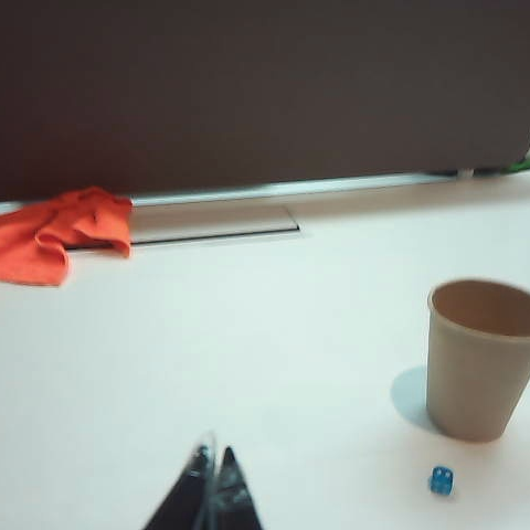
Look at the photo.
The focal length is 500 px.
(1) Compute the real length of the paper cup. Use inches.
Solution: approx. 4.3 inches
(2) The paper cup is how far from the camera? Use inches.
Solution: approx. 11.7 inches
